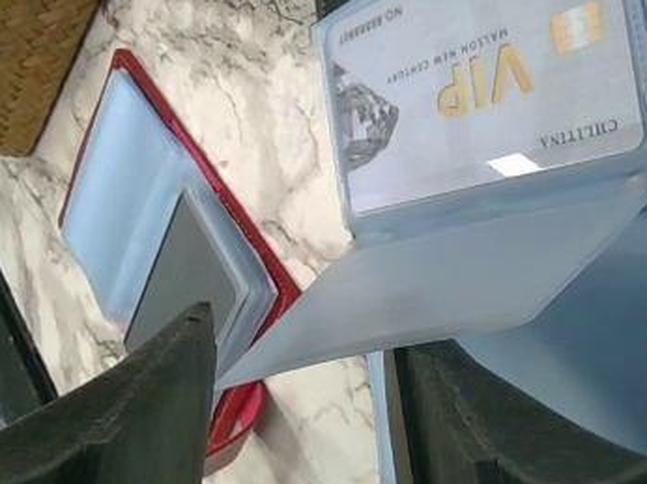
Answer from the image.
Check the photo: how much farther is the point at (245,126) than the point at (556,359)?
A: 4 in
B: 2 in
C: 14 in
D: 7 in
A: 4 in

Camera distance of the point at (184,357)?
A: 10 in
B: 5 in
B: 5 in

From this vantage point, how far off is the point at (507,404)?
A: 4 in
B: 8 in
A: 4 in

In this image, which is closer: the point at (550,247) or the point at (189,223)?
A: the point at (189,223)
B: the point at (550,247)
B: the point at (550,247)

Any idea how far the point at (189,223) is from the point at (507,404)?
A: 8 in
B: 5 in
C: 19 in
D: 12 in
A: 8 in

